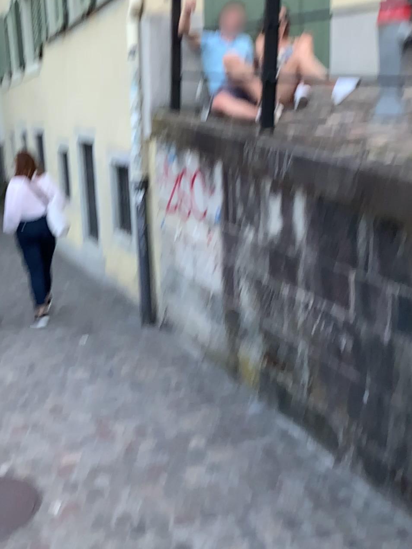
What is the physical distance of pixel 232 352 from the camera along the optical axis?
4.55 meters

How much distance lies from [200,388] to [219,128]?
1724 millimetres

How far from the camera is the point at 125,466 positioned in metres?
3.59

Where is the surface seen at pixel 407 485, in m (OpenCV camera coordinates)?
(0.82, 0.86, 2.87)

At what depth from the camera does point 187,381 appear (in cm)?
480

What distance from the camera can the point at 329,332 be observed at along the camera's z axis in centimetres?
336

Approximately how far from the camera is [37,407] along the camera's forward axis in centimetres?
446

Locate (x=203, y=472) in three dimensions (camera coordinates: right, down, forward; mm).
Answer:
(-14, 985, 3467)

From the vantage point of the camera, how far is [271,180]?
365 cm

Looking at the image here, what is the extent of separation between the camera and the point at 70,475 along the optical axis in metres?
3.52

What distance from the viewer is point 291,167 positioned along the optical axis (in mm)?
3394

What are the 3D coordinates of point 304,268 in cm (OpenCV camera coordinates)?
(50, -3, 352)

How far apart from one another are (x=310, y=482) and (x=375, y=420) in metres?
0.48

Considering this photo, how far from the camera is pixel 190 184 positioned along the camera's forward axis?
4.95 m
